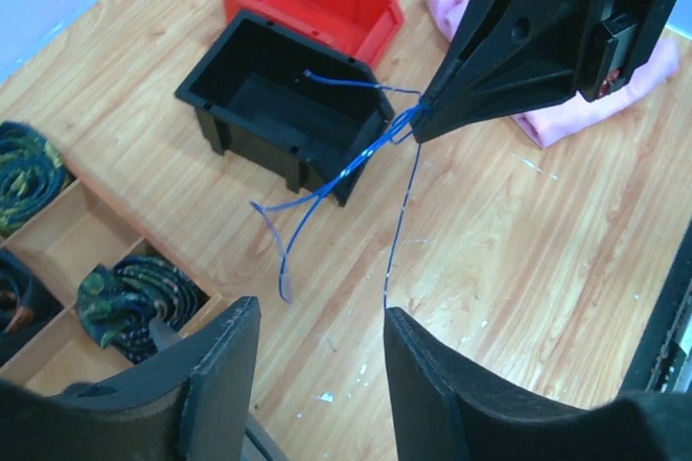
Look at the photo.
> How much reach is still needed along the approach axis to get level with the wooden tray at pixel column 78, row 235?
208 millimetres
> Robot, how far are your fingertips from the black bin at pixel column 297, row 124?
378 millimetres
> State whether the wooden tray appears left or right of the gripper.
Left
